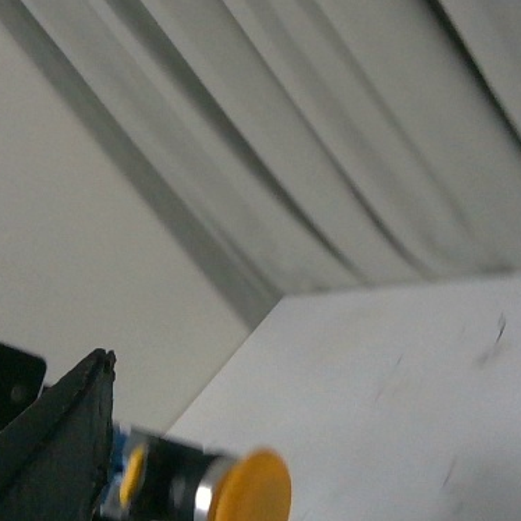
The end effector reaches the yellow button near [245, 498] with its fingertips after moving 1.6 centimetres left, 9.2 centimetres down and 3.2 centimetres forward.
